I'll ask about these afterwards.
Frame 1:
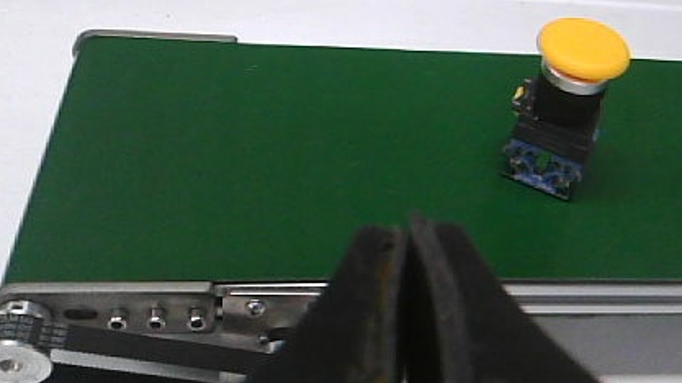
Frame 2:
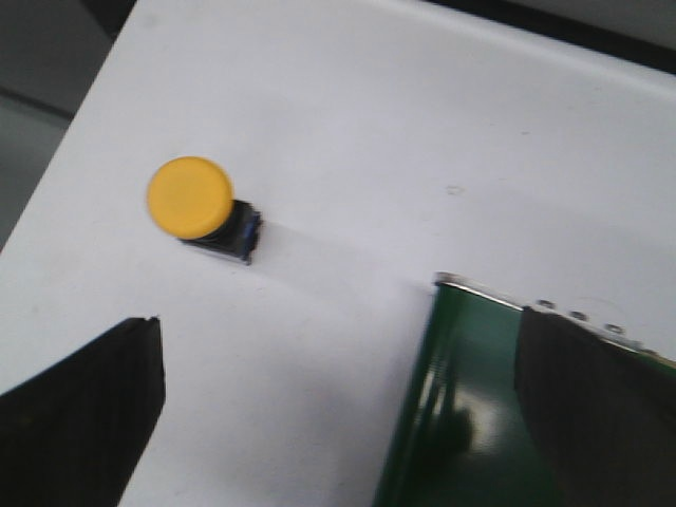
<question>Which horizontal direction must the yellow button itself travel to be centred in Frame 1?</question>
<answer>Left</answer>
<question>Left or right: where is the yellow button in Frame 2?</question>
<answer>Left</answer>
